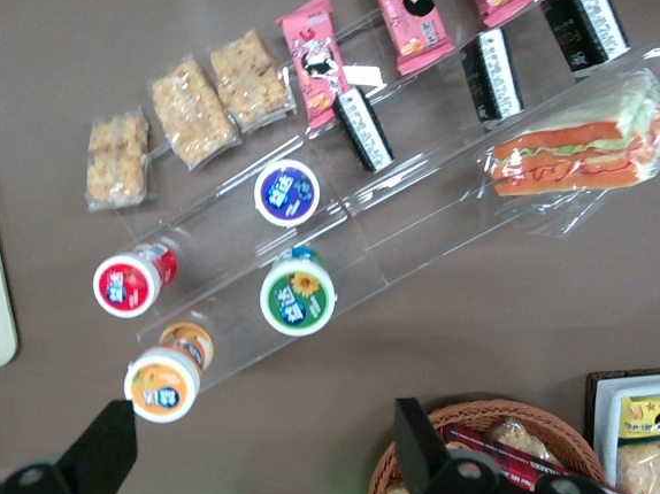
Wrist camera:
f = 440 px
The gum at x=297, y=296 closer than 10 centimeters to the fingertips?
No
